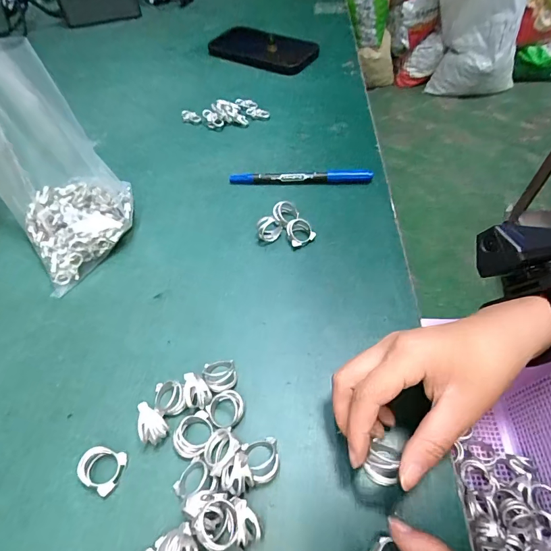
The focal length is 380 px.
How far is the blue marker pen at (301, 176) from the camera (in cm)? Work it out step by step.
Edge pixels: (228, 178), (374, 176)
Physical span across the line of sight ≈ 14.8 cm
Apparent span = √((374 − 228)² + (178 − 176)²) = 146 px
Distance from the camera = focal length × physical span ÷ apparent span = 380 × 14.8 ÷ 146 = 38.5 cm
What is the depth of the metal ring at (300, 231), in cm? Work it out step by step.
Edge pixels: (292, 219), (305, 245)
Physical span across the line of sight ≈ 2.6 cm
Apparent span = √((305 − 292)² + (245 − 219)²) = 29 px
Distance from the camera = focal length × physical span ÷ apparent span = 380 × 2.6 ÷ 29 = 34.1 cm
